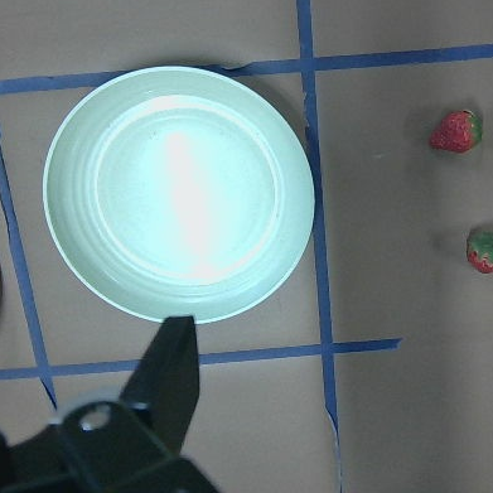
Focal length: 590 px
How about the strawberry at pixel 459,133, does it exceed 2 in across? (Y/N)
N
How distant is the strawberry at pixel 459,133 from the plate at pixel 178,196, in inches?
Close to 8.5 in.
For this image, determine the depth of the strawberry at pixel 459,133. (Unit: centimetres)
Somewhere near 42.6 cm.
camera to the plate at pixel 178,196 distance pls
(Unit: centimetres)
About 45.1 cm from the camera.
